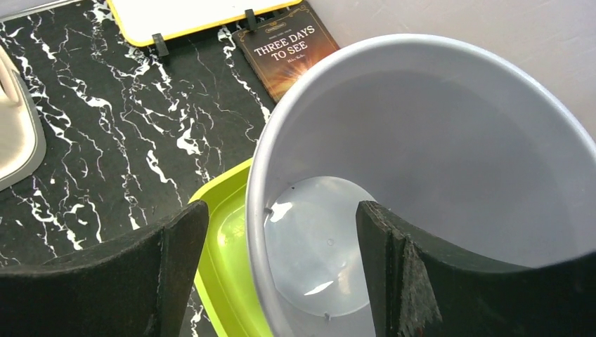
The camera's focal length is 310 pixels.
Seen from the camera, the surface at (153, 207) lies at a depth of 0.405 m.
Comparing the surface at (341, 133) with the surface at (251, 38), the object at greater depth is the surface at (251, 38).
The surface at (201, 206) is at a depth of 0.137 m.
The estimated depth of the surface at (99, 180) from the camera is 0.401 m.
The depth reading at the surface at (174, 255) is 0.106 m.
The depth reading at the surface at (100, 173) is 0.404 m.
